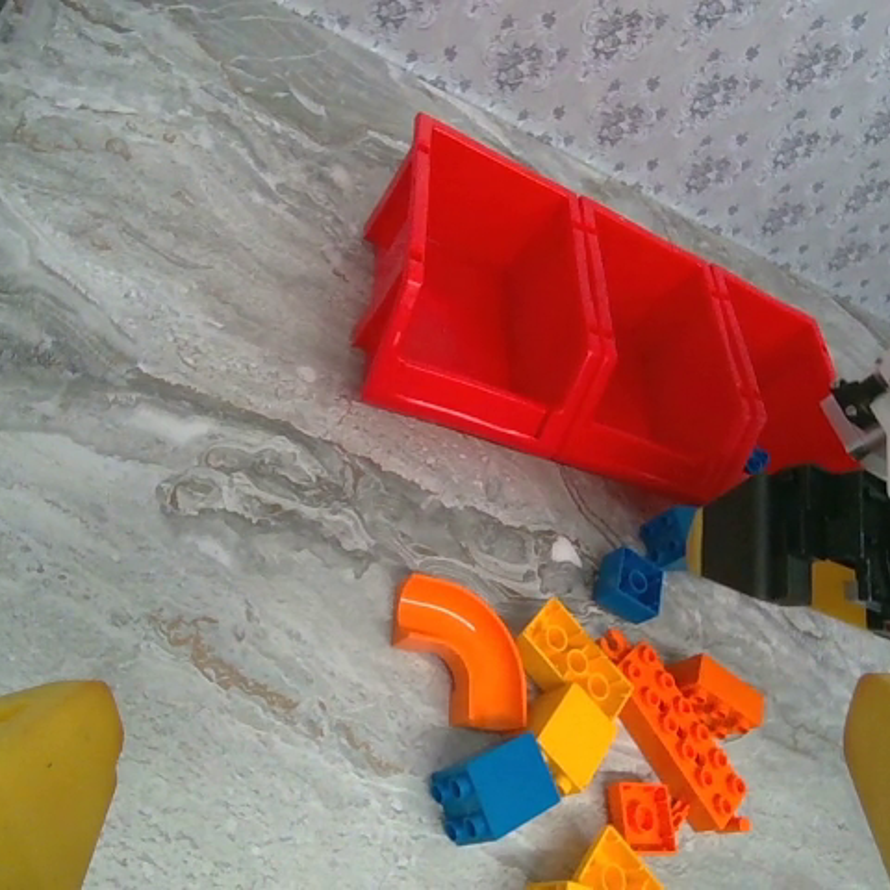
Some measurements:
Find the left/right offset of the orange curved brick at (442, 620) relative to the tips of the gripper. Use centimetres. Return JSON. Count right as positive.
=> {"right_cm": -1.6}
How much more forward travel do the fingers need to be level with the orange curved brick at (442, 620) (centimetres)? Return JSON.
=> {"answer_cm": 20.8}
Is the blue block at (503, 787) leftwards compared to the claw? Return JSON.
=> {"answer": false}
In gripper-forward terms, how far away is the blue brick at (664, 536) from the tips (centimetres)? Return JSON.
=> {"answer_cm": 31.8}
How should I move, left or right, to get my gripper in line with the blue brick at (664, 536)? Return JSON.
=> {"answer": "right"}
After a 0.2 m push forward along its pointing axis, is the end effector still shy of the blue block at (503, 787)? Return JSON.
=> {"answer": false}
